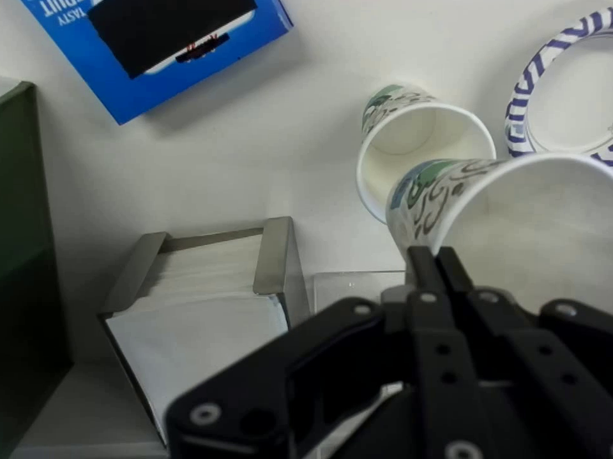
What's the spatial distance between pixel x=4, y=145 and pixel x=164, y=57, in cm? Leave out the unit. 13.8
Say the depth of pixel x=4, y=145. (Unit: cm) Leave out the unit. 35.8
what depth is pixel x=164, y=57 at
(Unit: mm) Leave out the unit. 325
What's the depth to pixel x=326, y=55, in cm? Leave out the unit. 36.1
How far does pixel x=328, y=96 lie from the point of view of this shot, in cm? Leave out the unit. 37.7
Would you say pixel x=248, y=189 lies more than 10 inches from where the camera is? Yes
